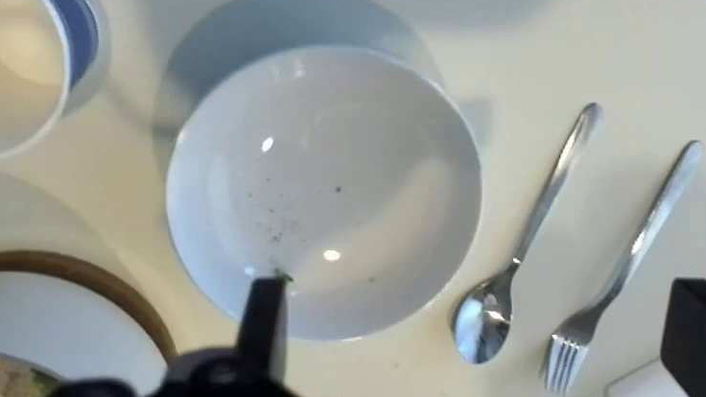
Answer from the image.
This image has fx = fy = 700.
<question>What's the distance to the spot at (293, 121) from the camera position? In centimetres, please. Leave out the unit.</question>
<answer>42.1</answer>
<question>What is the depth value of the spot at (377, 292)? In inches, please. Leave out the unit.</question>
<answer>17.4</answer>
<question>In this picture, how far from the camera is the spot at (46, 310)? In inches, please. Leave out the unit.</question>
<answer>14.8</answer>
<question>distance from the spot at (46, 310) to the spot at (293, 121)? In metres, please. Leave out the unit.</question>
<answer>0.174</answer>
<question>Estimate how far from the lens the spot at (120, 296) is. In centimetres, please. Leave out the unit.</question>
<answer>45.0</answer>
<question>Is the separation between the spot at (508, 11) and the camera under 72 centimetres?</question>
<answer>yes</answer>
